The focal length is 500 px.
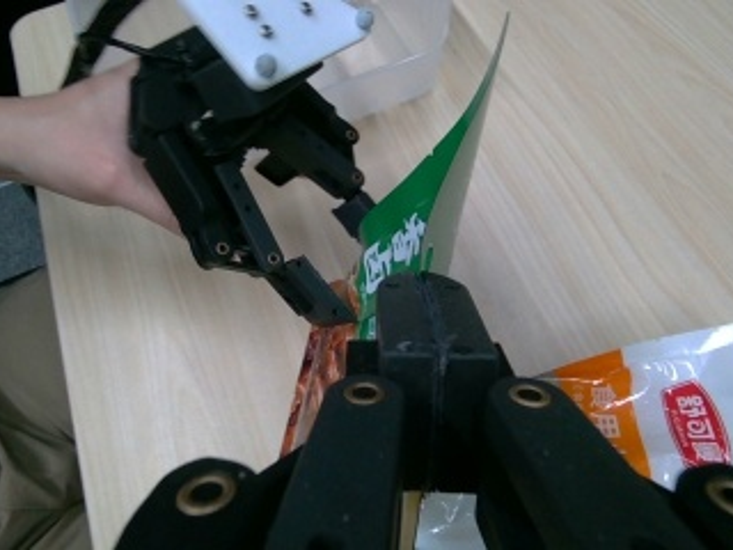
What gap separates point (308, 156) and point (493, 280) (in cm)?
15.2

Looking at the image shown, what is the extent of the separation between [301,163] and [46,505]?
14.02 inches

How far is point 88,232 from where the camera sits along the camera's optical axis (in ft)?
1.174

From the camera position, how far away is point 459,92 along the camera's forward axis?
0.388 meters

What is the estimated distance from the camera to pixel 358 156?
0.369 meters

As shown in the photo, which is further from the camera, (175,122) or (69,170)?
(69,170)

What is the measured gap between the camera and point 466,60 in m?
0.401

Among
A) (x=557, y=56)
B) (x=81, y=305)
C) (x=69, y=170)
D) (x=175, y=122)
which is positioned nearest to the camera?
(x=175, y=122)

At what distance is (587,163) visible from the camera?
35.2 cm

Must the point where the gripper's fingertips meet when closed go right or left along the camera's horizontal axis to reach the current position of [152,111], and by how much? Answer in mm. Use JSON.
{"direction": "left", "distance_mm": 89}

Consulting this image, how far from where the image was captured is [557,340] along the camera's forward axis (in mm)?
302

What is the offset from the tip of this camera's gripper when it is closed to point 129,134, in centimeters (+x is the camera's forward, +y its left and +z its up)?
(8.8, 10.5, 6.3)

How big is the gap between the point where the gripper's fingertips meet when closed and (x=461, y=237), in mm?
232

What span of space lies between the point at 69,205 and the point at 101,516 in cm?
22.0

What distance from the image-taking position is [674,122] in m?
0.362

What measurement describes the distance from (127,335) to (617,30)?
0.440 metres

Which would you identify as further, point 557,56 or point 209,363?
point 557,56

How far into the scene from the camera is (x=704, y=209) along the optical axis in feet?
1.086

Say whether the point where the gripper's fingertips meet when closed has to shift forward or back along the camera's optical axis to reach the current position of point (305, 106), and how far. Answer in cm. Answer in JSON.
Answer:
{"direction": "forward", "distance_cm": 12.1}

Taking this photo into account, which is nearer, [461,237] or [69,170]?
[69,170]

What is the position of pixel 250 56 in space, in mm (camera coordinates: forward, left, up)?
(168, 39, 74)

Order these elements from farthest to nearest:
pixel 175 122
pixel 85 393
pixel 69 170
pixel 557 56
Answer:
pixel 557 56 → pixel 85 393 → pixel 69 170 → pixel 175 122

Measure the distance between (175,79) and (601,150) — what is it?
0.295 m

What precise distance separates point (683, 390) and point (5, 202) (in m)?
1.373

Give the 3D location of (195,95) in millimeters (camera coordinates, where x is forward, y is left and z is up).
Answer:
(188, 64, 68)

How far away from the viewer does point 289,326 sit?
31.8cm

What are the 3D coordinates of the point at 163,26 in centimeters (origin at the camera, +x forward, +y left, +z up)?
(38.6, 15.8, 19.4)
